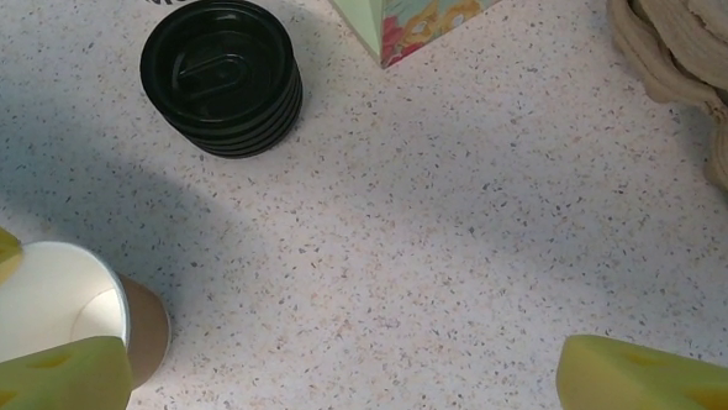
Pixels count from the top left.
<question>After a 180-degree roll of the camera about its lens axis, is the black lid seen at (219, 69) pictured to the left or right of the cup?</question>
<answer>Left.</answer>
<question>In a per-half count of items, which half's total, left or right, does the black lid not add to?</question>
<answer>Right.</answer>
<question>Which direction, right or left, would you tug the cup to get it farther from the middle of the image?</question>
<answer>Left.</answer>
